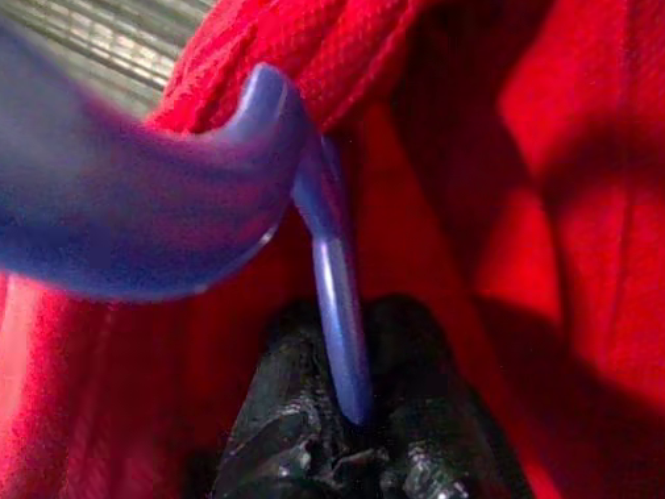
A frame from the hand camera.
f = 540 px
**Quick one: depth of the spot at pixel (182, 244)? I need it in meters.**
Around 0.070 m.

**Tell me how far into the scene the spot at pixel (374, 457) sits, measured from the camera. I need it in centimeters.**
Around 6.0 cm.

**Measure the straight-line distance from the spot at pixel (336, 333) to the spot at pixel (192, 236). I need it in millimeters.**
Around 23 mm.

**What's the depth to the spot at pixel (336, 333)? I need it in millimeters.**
Around 67 mm.

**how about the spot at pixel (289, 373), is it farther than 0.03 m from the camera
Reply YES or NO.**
YES.

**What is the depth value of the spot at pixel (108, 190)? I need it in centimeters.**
Around 6.3 cm.

